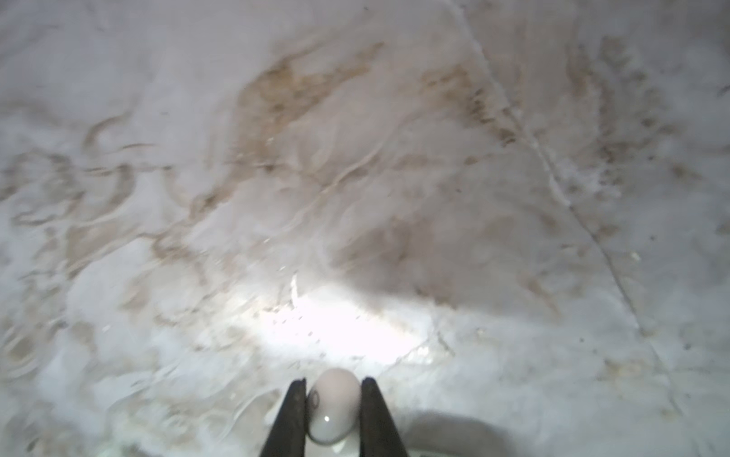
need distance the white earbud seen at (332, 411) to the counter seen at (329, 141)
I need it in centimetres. 8.1 centimetres
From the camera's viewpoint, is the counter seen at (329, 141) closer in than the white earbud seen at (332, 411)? no
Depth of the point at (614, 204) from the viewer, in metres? 0.105 metres
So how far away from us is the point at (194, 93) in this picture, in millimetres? 112 millimetres
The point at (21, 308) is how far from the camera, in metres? 0.155 metres
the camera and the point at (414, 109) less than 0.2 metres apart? yes
